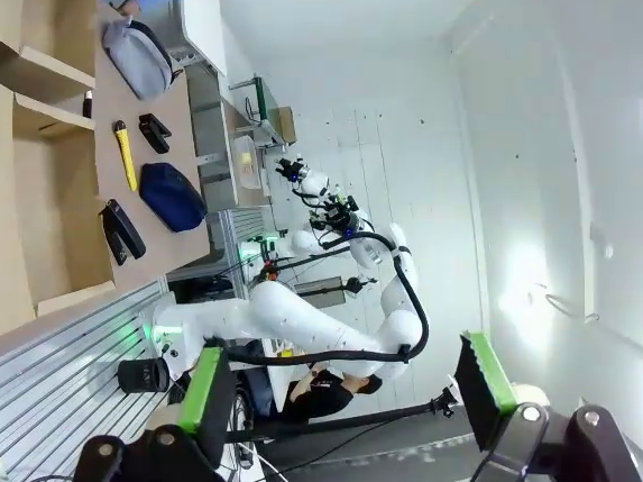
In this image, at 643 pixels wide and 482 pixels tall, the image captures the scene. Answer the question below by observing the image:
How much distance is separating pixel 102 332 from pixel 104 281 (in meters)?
0.36

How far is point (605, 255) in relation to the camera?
6.244 ft

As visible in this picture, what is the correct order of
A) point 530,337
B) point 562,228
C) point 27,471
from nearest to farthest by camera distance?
1. point 27,471
2. point 562,228
3. point 530,337

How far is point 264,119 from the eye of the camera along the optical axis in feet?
7.16

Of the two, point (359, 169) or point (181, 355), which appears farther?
point (359, 169)

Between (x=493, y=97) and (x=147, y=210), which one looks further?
(x=493, y=97)

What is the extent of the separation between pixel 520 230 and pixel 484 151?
81.0cm

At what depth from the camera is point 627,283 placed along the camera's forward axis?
1.73 meters

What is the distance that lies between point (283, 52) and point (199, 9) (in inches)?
84.38

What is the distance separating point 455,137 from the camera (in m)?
3.59

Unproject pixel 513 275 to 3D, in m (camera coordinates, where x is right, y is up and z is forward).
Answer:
(1.575, -0.283, 3.082)

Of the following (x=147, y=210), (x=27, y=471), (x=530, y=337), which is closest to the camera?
(x=27, y=471)

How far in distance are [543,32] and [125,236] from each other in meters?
2.59

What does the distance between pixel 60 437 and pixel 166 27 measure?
1614mm

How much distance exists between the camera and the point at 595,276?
2017 millimetres

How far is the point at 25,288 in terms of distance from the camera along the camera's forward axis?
0.33m

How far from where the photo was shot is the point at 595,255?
6.574 feet

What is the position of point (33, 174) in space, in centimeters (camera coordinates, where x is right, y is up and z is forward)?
(-40.1, 9.3, 46.1)

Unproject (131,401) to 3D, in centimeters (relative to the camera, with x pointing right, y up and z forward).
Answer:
(-44.8, -37.7, 83.7)

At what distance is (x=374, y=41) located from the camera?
3.41 m

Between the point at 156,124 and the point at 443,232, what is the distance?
125.46 inches

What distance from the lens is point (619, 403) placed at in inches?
69.96

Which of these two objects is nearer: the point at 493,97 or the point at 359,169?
the point at 493,97
